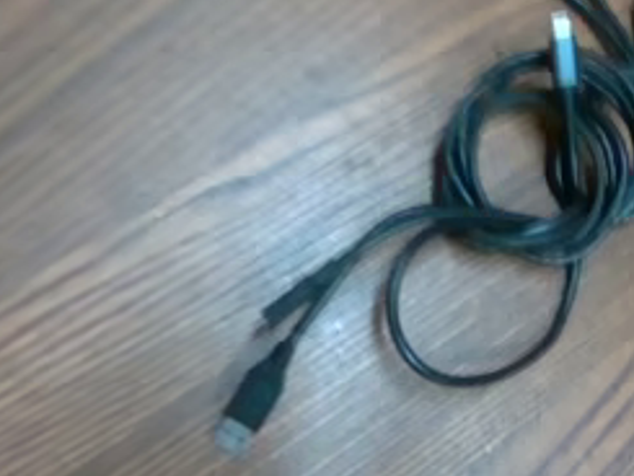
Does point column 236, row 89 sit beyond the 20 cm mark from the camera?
Yes
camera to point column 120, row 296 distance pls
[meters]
0.351
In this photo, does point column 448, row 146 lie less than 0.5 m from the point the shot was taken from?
Yes
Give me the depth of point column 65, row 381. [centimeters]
34.4
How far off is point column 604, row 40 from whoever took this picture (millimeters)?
386
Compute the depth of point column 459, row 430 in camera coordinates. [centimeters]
35.0
